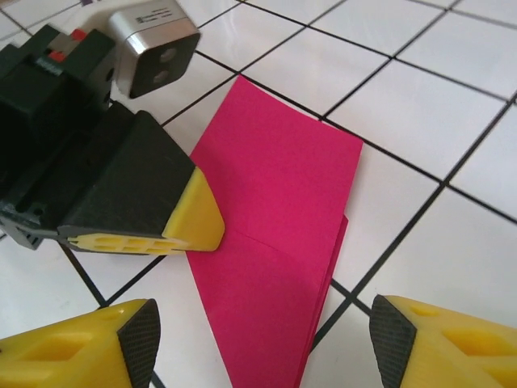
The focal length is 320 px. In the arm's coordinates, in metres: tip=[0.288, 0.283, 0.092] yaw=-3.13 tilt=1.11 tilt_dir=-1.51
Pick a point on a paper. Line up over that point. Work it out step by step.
Paper: at (282, 203)
Going straight down, the gripper lands at: (282, 364)
Gap right in the image ≈ 0.005 m
Gap up in the image ≈ 0.091 m
Image right, in the arm's axes = (cos(yaw), sin(yaw)) = (cos(-3.13), sin(-3.13)) = (-1.000, -0.012)
Image up, in the arm's axes = (-sin(yaw), cos(yaw)) = (0.012, -1.000)
Move = gap right × image right + gap up × image up = 0.005 × (-1.000, -0.012) + 0.091 × (0.012, -1.000) = (-0.004, -0.091) m
Goal = tip + move = (0.288, 0.283) + (-0.004, -0.091) = (0.284, 0.192) m
Distance to move = √((-0.004)² + (-0.091)²) = 0.091 m
Already lined up (within 0.02 m)? 0.091 ≥ 0.02, so no
